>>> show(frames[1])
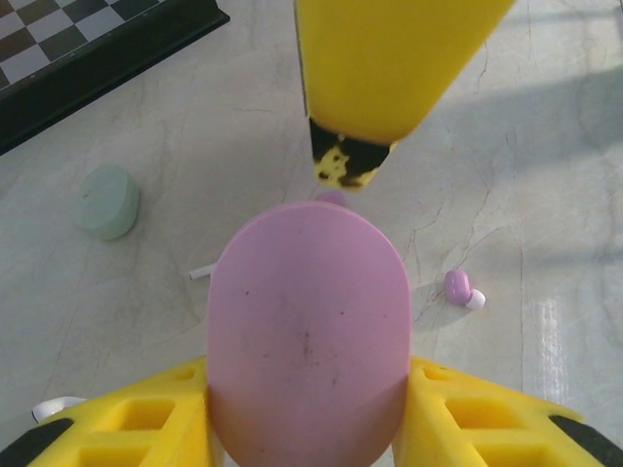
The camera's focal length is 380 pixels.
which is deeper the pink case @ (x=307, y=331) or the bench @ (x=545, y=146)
The bench, by depth.
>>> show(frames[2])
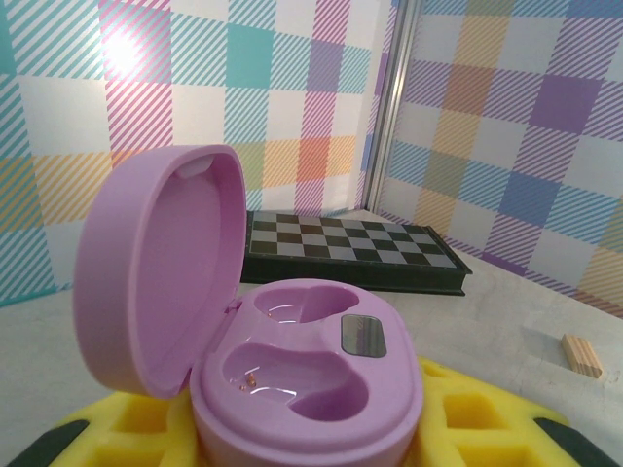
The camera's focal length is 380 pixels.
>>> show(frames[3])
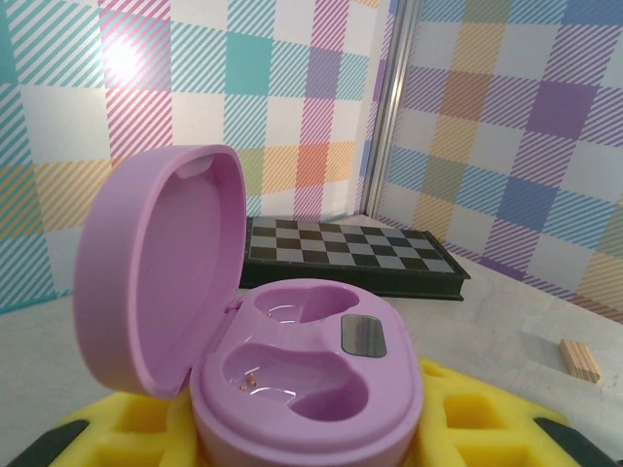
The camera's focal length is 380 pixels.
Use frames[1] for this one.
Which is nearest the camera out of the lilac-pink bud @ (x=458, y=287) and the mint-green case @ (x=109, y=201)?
I'd say the lilac-pink bud.
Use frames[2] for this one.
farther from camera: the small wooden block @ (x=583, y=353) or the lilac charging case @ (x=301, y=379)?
The small wooden block lies farther out.
